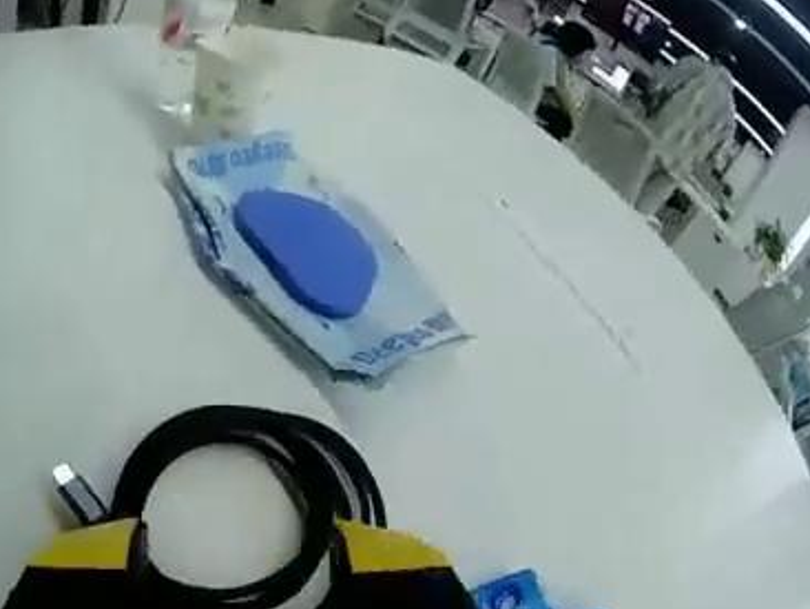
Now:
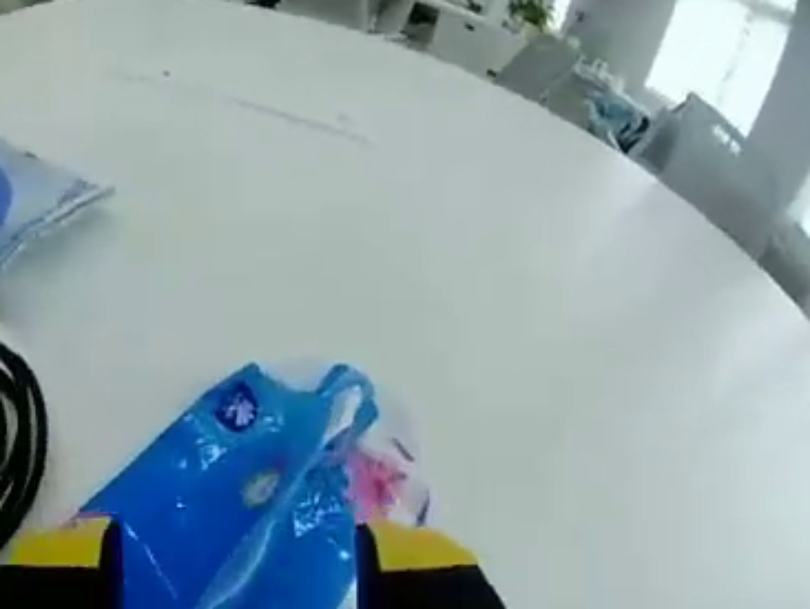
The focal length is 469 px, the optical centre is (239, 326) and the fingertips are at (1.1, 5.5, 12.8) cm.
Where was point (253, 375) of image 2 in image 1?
[528, 580]
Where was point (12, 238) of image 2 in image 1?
[381, 342]
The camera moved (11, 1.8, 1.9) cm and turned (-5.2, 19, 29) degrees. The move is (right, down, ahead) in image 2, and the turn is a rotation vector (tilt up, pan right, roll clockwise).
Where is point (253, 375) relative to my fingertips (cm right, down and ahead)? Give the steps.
In image 1: (528, 580)
Lens distortion: too large to triangulate
Estimated depth ~ 19.4 cm
Right of the camera = (x - centre x) * depth / focal length = (253 - 239) * 19.4 / 469 = 0.6 cm
Down from the camera = (y - centre y) * depth / focal length = (375 - 326) * 19.4 / 469 = 2.0 cm
Offset = (right, down, depth) - fingertips = (0.6, 2.0, 19.4) - (1.1, 5.5, 12.8) = (-0.5, -3.5, 6.6) cm
Between the fingers? no
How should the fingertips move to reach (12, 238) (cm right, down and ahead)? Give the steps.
In image 1: (381, 342)
Lens distortion: too large to triangulate
Estimated depth ~ 22.6 cm
Right of the camera ~ -12.1 cm
Down from the camera ~ -4.7 cm
Offset = (right, down, depth) - fingertips = (-12.1, -4.7, 22.6) - (1.1, 5.5, 12.8) = (-13.2, -10.2, 9.8) cm
Between the fingers? no
